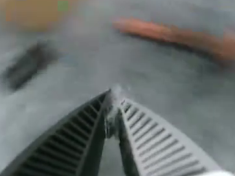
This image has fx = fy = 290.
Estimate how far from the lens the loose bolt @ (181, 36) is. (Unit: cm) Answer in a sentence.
The depth of the loose bolt @ (181, 36) is 16.6 centimeters.
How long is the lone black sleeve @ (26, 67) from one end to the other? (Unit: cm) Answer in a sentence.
The object referred to as the lone black sleeve @ (26, 67) is roughly 4.6 centimeters long.
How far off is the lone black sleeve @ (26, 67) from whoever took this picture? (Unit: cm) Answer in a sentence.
Measured from the camera, the lone black sleeve @ (26, 67) is 20.8 centimeters away.
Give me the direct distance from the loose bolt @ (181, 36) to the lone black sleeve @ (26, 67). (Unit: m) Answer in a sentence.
The actual distance between the loose bolt @ (181, 36) and the lone black sleeve @ (26, 67) is close to 0.112 meters.
